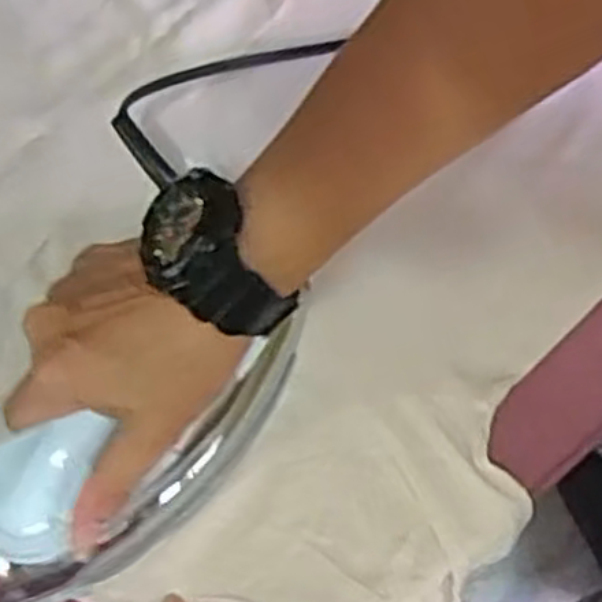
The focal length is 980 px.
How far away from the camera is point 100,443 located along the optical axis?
0.42 meters

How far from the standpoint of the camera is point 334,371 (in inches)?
21.68

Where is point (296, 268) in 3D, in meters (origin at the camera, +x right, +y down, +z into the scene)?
(-0.002, -0.012, 0.386)

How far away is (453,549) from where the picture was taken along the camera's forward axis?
523mm

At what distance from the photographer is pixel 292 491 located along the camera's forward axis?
527mm

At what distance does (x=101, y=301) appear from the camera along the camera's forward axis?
1.339 ft

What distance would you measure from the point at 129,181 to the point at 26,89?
3.12 inches

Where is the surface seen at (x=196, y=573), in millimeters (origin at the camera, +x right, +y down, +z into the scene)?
(-56, 146, 516)

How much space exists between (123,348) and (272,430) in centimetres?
15.8

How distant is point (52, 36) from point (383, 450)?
307 mm

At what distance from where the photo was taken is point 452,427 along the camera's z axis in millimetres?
536

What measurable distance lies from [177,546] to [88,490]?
121mm

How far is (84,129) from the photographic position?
573mm

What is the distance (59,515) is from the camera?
0.41 meters

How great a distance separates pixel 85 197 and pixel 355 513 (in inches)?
9.11

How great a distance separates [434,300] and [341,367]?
0.07m

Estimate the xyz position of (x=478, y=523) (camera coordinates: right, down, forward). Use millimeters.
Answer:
(97, 122, 525)

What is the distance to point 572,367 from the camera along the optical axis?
550mm
